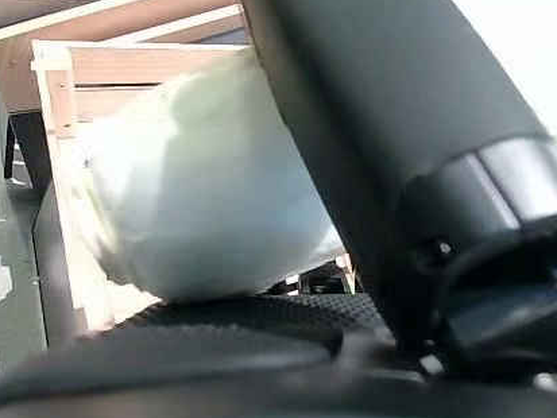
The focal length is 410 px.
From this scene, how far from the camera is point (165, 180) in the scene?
0.09 metres

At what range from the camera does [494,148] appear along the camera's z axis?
4.8 cm

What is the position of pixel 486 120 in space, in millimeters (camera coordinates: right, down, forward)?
(26, -11, 49)

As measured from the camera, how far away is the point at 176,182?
8.9 centimetres

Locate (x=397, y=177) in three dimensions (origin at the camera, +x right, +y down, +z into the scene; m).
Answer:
(0.015, -0.004, 0.051)

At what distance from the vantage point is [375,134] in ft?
0.17

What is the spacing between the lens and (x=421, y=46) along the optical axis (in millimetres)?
54

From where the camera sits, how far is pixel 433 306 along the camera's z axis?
0.05 meters

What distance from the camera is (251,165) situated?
3.43 inches

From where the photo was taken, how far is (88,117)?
0.51 meters

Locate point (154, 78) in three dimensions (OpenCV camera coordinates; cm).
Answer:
(-14.9, -15.9, 49.7)

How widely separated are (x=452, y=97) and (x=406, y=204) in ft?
0.05

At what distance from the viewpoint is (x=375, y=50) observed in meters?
0.06

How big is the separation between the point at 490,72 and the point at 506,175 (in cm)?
1.5
